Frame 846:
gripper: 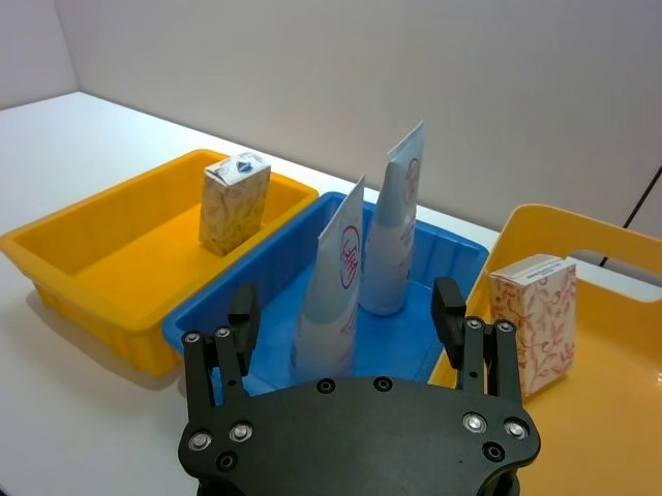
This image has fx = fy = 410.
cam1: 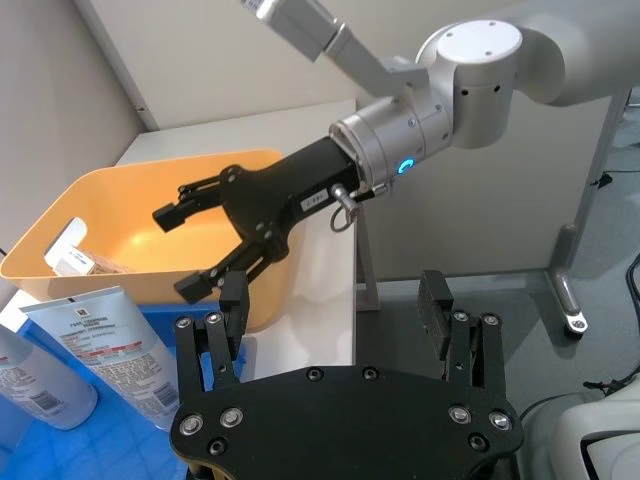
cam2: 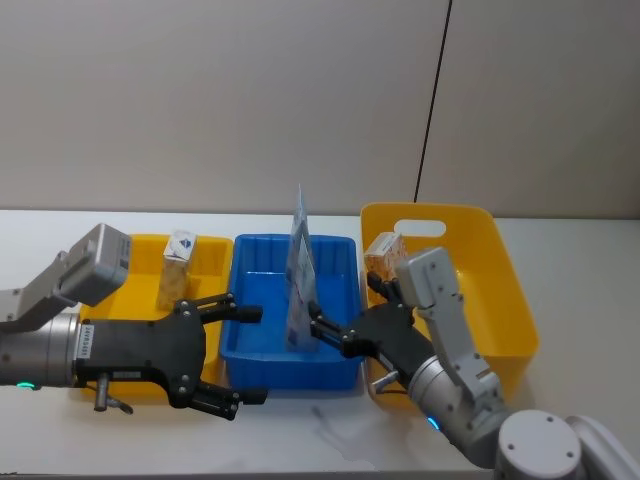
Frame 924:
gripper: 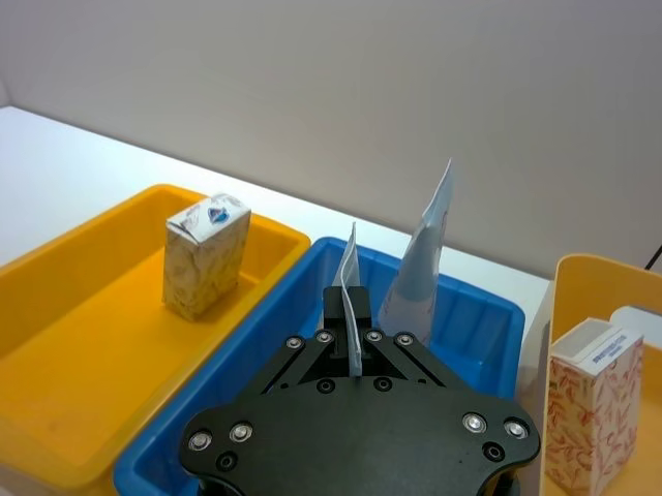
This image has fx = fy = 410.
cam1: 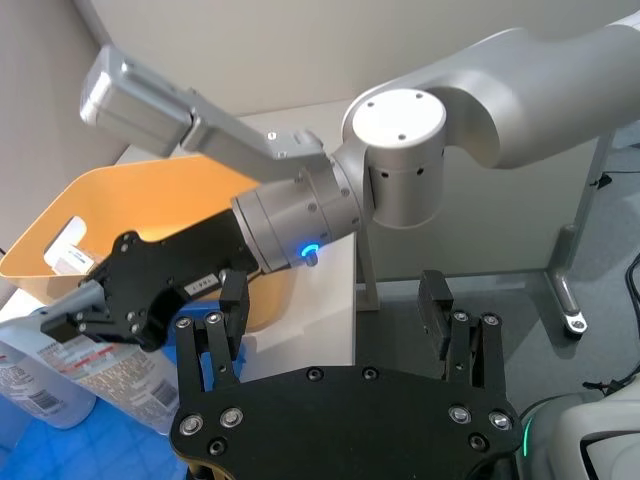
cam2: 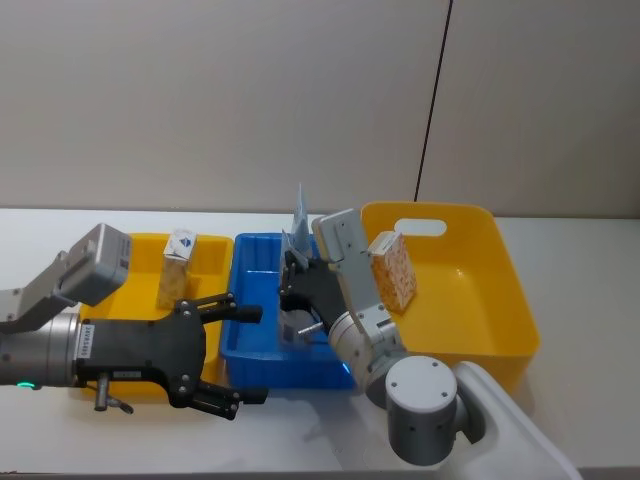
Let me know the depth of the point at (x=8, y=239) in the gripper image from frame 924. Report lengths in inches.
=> 15.9 inches
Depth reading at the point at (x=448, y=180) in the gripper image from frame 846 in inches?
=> 20.7 inches
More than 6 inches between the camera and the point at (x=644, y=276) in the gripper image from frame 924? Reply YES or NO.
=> YES
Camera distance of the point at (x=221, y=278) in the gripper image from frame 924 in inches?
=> 13.2 inches
